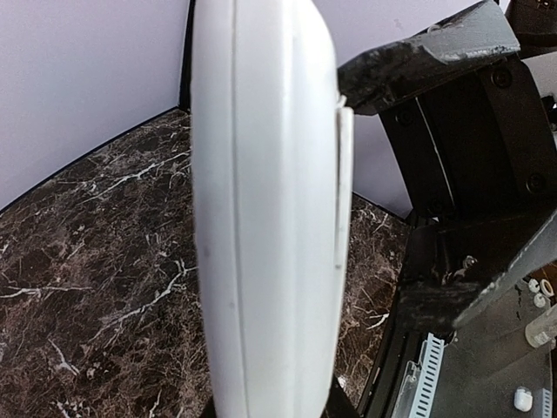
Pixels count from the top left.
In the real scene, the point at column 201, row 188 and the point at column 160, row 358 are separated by 15.4in, point to point.
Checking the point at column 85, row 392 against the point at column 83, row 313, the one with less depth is the point at column 85, row 392.
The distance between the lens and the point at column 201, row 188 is 1.6in.
